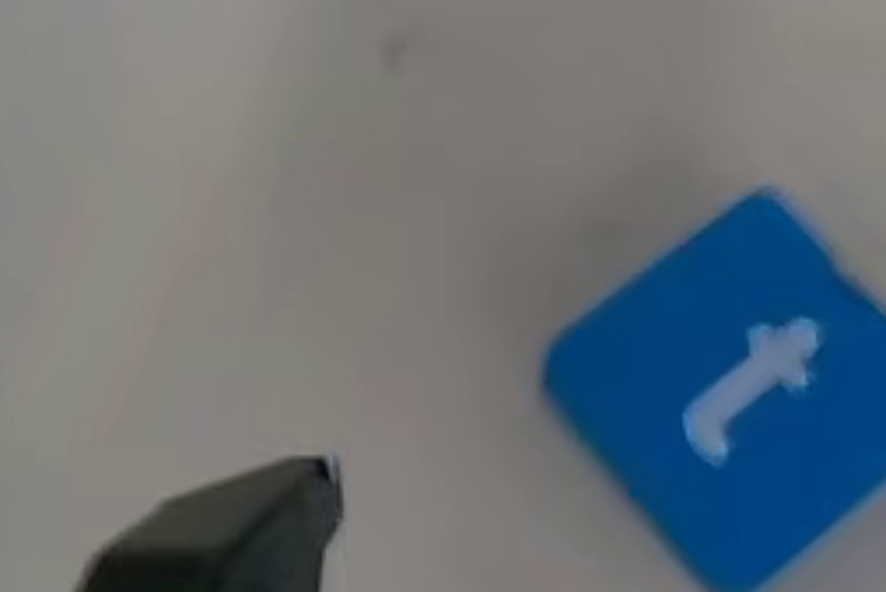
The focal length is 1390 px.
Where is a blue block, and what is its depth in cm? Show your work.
Pixel: (744, 387)
Edges: (649, 270), (848, 511)
Apparent size = sqrt((848 - 649)**2 + (511 - 270)**2) = 313 px
Actual size ~ 3.4 cm
Distance from the camera = focal length * actual size / apparent size = 1390 * 3.4 / 313 = 15.1 cm
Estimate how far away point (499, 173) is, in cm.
17.9
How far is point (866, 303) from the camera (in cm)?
15.3
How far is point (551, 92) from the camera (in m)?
0.183
